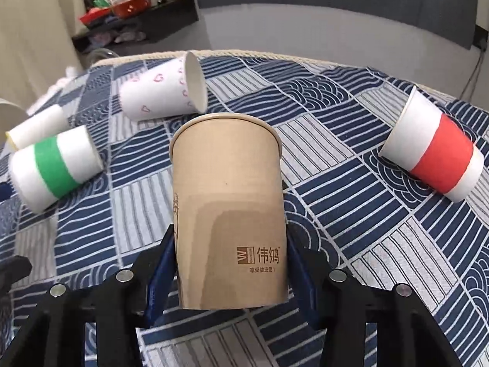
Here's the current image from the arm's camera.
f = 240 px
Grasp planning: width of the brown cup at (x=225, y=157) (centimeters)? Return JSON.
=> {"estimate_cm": 5.0}
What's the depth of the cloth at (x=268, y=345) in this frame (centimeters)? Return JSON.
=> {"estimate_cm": 11.0}
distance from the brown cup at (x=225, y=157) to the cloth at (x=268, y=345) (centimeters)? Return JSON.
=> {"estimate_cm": 11.1}
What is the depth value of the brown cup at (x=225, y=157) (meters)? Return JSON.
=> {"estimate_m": 0.104}
